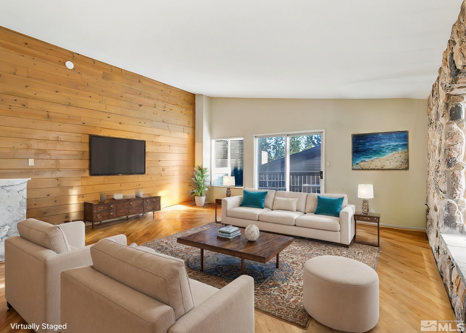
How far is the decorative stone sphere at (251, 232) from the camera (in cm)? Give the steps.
Edge pixels: (251, 224), (251, 241)
Actual size ≈ 20.6 cm
Size in the image = 241 - 224 = 17 px
Focal length ≈ 260 px
Distance from the camera = focal length × actual size / size in the image = 260 × 20.6 / 17 = 315.1 cm
